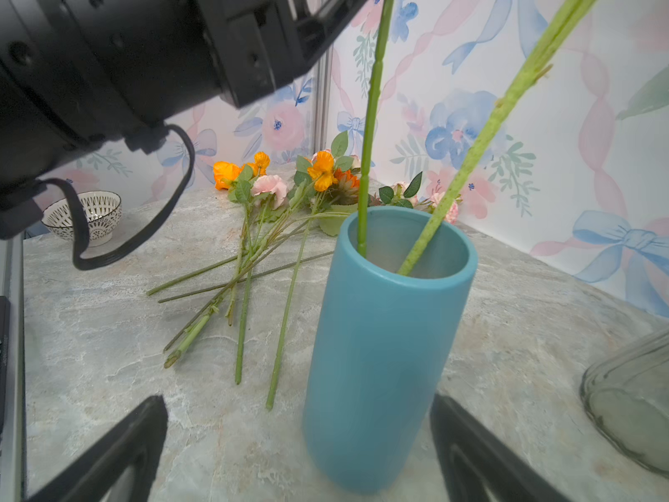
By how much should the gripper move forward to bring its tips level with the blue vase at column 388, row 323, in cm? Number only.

4.6

